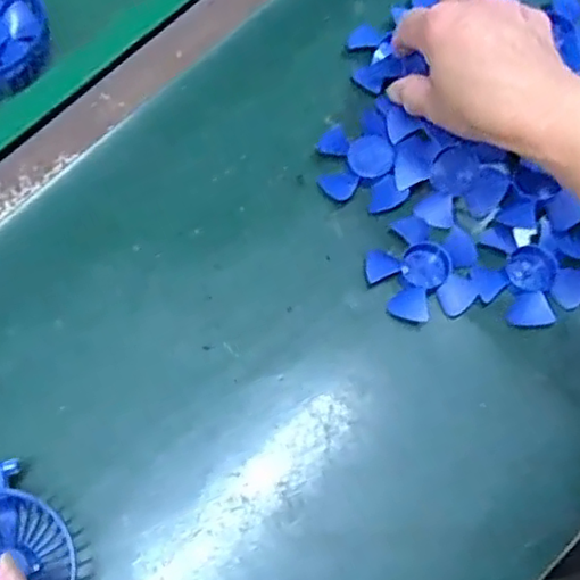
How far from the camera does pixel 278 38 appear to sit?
1.747 feet

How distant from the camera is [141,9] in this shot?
2.068ft

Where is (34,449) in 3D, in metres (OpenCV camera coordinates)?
(-0.156, 0.097, 0.413)

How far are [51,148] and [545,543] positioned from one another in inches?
16.12

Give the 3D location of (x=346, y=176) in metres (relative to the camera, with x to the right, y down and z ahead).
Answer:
(0.036, -0.074, 0.493)

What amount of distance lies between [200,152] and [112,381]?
0.567 ft

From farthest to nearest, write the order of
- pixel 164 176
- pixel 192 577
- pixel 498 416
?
pixel 164 176, pixel 498 416, pixel 192 577

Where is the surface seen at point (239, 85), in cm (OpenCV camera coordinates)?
(-3.8, -14.3, 52.0)

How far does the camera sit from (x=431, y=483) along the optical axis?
429 millimetres

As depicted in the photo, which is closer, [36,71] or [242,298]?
[242,298]

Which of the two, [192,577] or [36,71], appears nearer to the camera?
[192,577]

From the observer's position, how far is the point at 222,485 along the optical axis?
417 millimetres

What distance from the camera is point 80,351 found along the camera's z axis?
1.445ft

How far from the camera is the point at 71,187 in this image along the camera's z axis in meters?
0.484

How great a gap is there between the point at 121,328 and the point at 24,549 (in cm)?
14.8

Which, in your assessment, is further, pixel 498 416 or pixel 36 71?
pixel 36 71

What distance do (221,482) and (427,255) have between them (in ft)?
0.649

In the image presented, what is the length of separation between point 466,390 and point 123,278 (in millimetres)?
233

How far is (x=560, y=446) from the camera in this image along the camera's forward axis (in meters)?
0.443

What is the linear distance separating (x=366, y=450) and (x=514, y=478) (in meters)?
0.090

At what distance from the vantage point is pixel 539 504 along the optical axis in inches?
16.83

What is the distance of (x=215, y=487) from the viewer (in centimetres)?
41.6

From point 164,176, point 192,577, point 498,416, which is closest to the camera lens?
point 192,577
